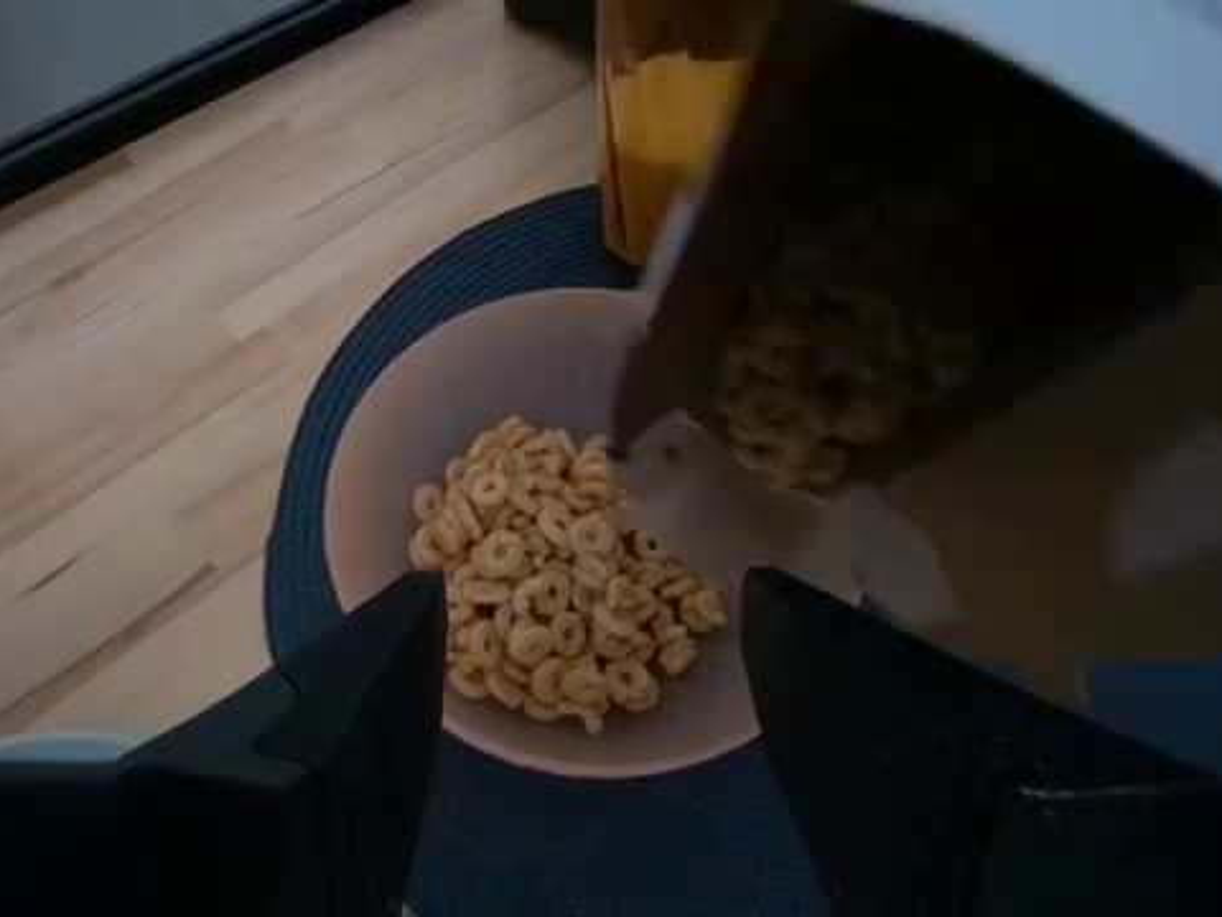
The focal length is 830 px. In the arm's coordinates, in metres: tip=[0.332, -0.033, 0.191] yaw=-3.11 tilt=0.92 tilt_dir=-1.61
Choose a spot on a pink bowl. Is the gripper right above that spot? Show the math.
Pink bowl: at (551, 574)
Spot straight below the gripper: (511, 836)
Gap right in the image ≈ 0.010 m
Gap up in the image ≈ 0.078 m
Image right, in the arm's axes = (cos(yaw), sin(yaw)) = (cos(-3.11), sin(-3.11)) = (-1.000, -0.032)
Image up, in the arm's axes = (-sin(yaw), cos(yaw)) = (0.032, -1.000)
Move = gap right · image right + gap up · image up = 0.010 · (-1.000, -0.032) + 0.078 · (0.032, -1.000) = (-0.008, -0.078) m
Goal = tip + move = (0.332, -0.033) + (-0.008, -0.078) = (0.324, -0.111) m
Length of the move = √((-0.008)² + (-0.078)²) = 0.078 m
Lined up (within 0.02 m)? 0.078 ≥ 0.02, so no
